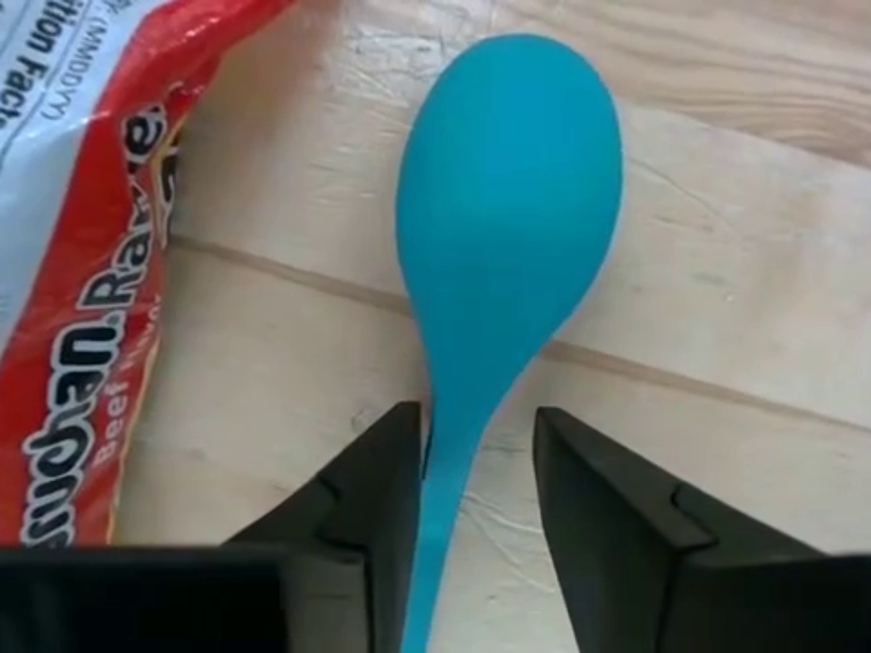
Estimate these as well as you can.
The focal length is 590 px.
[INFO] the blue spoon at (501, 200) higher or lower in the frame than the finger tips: higher
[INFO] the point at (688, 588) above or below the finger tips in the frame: below
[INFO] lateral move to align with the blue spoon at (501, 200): right: 0.003 m
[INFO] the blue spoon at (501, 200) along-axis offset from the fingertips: 0.006 m
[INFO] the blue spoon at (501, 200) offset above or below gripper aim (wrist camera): up: 0.041 m
